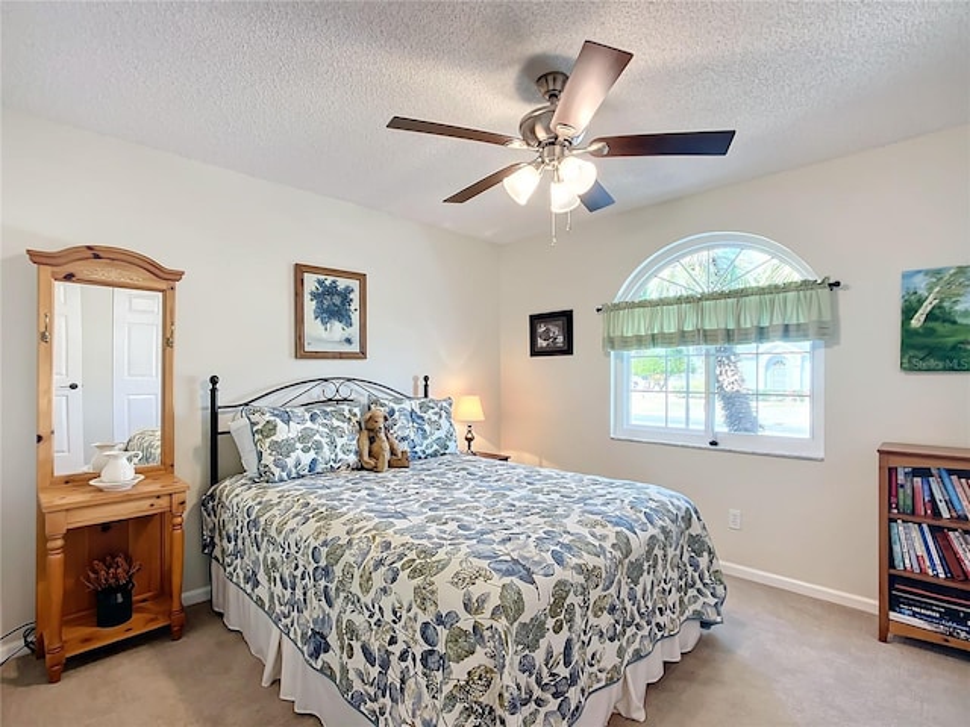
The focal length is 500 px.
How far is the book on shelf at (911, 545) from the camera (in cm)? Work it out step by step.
Endpoints: (908, 522), (913, 572)
Real size: about 24.3 cm
Size in pixels = sqrt((913 - 908)^2 + (572 - 522)^2) = 50 px
Depth = focal length * real size / size in pixels = 500 * 24.3 / 50 = 243.0 cm
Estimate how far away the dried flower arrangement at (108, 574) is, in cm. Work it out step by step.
Endpoints: (83, 575), (140, 566)
Real size: about 27.7 cm
Size in pixels = sqrt((140 - 83)^2 + (575 - 566)^2) = 58 px
Depth = focal length * real size / size in pixels = 500 * 27.7 / 58 = 238.8 cm
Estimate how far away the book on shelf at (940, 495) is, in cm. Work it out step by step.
Endpoints: (932, 476), (946, 518)
Real size: about 21.2 cm
Size in pixels = sqrt((946 - 932)^2 + (518 - 476)^2) = 44 px
Depth = focal length * real size / size in pixels = 500 * 21.2 / 44 = 240.9 cm
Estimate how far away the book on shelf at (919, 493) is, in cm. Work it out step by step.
Endpoints: (919, 476), (919, 516)
Real size: about 19.1 cm
Size in pixels = 516 - 476 = 40 px
Depth = focal length * real size / size in pixels = 500 * 19.1 / 40 = 238.8 cm
